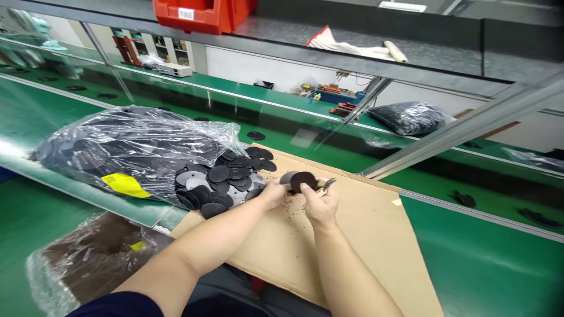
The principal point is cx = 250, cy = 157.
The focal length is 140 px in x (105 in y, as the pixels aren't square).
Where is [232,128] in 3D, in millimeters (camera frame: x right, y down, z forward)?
(-50, -109, 391)

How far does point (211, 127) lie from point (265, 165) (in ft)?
0.786

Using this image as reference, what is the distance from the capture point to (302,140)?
62.37 inches

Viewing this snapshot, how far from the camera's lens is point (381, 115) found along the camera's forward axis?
0.984 meters

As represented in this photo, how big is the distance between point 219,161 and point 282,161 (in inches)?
9.17

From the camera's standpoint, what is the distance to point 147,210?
0.351 m

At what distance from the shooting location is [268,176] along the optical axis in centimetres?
46.0

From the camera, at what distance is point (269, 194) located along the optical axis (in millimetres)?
336

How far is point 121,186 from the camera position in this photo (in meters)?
0.289

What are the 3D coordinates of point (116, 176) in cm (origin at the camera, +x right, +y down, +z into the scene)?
(-27.3, 5.0, 28.0)

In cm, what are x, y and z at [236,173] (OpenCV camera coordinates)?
(-3.9, 5.8, 39.1)

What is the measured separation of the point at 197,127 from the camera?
1.226 ft

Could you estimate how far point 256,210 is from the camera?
0.311 meters

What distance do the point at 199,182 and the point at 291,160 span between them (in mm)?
345

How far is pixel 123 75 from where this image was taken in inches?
48.83

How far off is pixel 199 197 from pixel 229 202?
0.244ft

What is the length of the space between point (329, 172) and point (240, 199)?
0.357 m
